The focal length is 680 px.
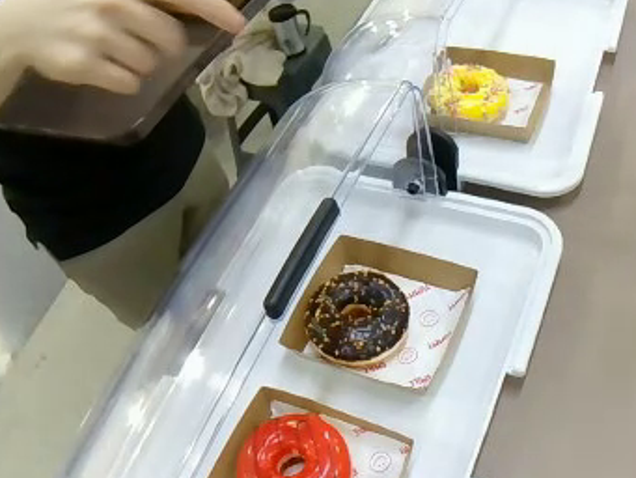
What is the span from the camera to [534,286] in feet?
1.913

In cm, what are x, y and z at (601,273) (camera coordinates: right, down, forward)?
(26.9, 3.0, 60.5)

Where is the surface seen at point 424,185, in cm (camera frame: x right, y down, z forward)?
(10.2, -5.2, 64.9)

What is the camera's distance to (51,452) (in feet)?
5.155

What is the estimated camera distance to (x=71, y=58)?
1.302 feet

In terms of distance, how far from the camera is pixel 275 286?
1.348 ft

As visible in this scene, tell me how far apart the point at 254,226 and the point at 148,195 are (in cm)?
52.2

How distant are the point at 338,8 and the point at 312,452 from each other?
98.76 inches

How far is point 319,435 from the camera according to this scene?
1.693 feet

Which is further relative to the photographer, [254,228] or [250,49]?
[250,49]

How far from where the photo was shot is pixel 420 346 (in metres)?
0.582

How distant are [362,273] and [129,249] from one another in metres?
0.490

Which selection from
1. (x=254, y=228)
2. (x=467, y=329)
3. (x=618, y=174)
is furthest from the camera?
(x=618, y=174)

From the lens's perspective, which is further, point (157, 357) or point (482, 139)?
point (482, 139)

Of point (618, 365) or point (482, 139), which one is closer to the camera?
point (618, 365)

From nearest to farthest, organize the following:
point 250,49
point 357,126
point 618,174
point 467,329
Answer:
point 357,126
point 467,329
point 618,174
point 250,49

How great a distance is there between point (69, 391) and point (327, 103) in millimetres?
1387

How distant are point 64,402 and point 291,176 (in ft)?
4.606

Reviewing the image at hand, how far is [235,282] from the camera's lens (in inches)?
17.36

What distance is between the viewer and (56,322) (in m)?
1.843

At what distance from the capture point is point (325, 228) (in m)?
0.438

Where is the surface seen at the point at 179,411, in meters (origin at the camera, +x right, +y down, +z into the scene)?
(-0.085, 0.102, 0.396)

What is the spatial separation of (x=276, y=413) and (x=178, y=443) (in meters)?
0.178
